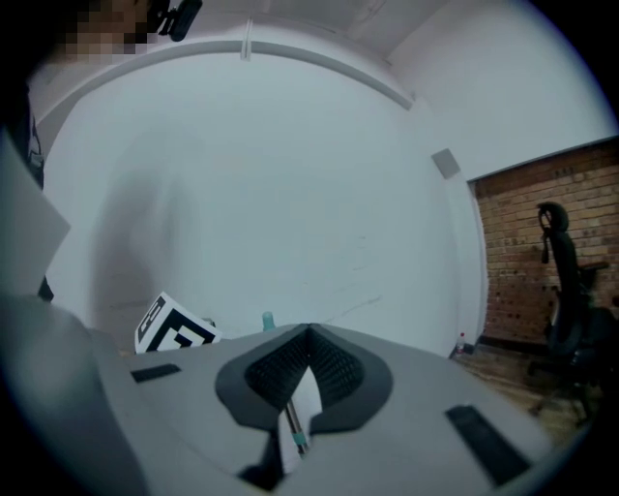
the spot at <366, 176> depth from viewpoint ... 48.1 centimetres
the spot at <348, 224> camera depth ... 43.1 centimetres
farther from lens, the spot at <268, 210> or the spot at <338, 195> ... The spot at <338, 195>
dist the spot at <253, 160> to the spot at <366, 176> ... 38.0 centimetres
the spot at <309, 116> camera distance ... 41.3 centimetres
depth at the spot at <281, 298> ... 34.1 centimetres
